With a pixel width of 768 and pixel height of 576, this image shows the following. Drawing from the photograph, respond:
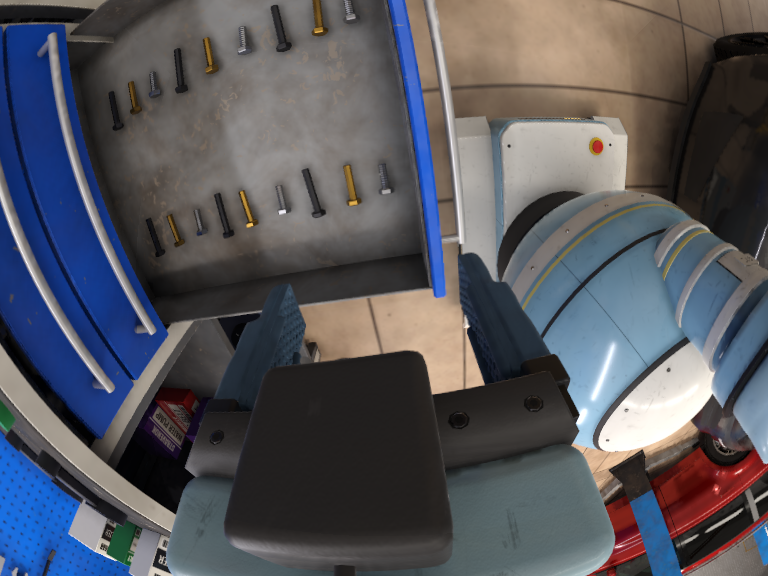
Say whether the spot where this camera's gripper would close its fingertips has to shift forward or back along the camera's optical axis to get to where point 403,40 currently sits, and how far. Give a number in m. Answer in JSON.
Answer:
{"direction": "forward", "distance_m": 0.082}

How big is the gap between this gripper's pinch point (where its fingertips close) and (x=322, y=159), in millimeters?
325

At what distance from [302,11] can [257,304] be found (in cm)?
42.6

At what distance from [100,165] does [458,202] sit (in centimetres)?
63.7

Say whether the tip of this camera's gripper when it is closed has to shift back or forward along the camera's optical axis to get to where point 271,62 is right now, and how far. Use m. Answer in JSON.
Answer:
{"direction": "forward", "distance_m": 0.177}

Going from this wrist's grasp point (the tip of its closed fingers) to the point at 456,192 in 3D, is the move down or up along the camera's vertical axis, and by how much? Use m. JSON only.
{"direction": "up", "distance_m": 0.122}

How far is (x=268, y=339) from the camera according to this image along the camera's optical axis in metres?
0.117

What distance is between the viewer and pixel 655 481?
2.156 m

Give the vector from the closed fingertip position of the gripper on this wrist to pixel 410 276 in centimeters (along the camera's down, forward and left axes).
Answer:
(-1.8, 27.7, -4.0)

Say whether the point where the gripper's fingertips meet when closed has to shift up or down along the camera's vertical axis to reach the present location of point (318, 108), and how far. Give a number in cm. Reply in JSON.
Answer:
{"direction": "up", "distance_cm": 24.5}

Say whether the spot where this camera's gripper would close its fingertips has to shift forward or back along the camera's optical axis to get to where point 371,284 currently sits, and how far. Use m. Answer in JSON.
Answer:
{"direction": "forward", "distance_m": 0.277}

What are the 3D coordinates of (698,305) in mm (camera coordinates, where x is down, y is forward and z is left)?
(21, 243, -375)

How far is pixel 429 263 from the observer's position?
0.386 m

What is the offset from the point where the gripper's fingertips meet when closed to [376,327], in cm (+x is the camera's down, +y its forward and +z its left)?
(14.7, 103.0, 2.5)

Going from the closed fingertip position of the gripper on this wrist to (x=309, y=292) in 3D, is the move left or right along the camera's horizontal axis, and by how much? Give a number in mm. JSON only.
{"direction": "left", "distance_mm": 103}

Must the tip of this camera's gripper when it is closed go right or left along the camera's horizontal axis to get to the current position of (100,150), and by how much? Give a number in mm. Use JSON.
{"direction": "left", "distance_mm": 518}

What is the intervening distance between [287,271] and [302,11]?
1.331 feet

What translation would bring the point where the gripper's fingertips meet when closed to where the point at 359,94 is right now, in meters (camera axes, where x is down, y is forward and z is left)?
(-0.259, 0.207, 0.029)

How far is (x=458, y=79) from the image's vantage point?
72.7 cm

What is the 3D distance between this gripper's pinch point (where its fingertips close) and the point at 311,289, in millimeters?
311
